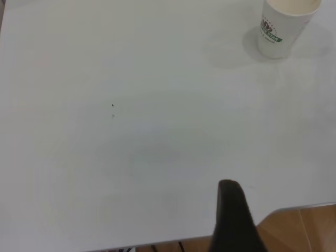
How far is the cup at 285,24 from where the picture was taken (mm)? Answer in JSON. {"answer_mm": 490}
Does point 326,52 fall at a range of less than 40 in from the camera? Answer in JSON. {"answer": true}
